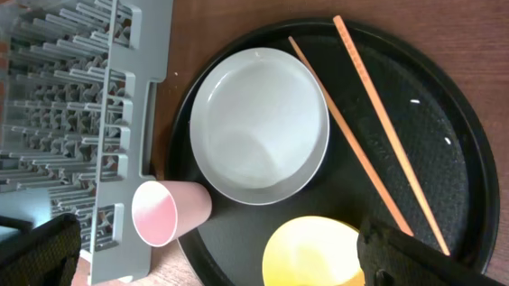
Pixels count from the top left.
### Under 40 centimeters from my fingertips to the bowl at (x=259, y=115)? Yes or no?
yes

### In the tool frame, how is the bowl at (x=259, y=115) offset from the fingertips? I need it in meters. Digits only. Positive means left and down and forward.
(-0.050, 0.072, 0.265)

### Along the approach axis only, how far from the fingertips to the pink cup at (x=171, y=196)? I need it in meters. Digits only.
0.198

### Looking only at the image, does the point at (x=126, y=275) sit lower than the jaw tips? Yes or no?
yes

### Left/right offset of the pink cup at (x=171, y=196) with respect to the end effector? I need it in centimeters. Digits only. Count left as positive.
5.5

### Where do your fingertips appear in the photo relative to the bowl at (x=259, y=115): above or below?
below

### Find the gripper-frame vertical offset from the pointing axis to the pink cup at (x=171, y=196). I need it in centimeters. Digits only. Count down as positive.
14.4

